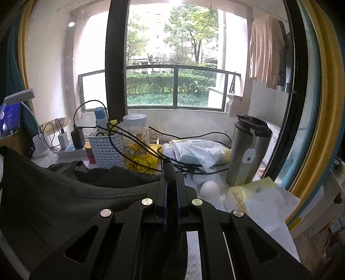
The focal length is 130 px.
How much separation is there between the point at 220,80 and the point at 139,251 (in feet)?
6.94

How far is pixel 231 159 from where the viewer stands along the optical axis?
28.0 cm

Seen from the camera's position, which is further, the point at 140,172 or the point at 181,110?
the point at 181,110

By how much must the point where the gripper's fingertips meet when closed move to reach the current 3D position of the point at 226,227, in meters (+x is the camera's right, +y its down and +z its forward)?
(0.030, 0.012, -0.069)

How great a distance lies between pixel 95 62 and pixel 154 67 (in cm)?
94.8

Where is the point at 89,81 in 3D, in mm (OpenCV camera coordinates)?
(-1278, -948, 1604)

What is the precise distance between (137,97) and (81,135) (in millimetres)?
1571

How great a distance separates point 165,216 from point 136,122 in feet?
0.93

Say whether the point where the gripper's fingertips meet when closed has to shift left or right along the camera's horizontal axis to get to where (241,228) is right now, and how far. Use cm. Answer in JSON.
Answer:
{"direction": "right", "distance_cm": 3.4}

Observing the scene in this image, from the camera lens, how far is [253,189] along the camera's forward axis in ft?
0.71

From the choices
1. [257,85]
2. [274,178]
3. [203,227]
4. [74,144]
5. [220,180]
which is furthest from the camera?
[257,85]

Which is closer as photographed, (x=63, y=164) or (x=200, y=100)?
(x=63, y=164)

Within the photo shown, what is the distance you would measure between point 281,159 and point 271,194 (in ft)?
1.89

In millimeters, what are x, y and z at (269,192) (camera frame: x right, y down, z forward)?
(202, 101, 205)

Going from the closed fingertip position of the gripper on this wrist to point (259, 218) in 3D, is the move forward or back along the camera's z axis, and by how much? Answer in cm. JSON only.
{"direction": "forward", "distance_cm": 4.0}

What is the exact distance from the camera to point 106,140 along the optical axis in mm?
309

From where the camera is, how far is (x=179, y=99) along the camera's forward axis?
1877mm

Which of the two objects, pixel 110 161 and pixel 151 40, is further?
pixel 151 40

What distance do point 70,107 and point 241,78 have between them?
261.5cm

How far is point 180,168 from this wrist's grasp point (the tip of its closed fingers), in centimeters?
19.7

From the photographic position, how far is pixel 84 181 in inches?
11.81

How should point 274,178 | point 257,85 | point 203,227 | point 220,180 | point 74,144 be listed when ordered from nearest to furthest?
point 203,227 < point 220,180 < point 74,144 < point 274,178 < point 257,85

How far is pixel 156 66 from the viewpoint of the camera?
1.63 meters

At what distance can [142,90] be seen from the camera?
5.891 ft

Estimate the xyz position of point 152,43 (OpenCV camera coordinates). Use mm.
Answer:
(-282, -1476, 1536)

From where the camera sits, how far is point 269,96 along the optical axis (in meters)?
1.52

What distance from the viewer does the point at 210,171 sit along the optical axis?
30.7 cm
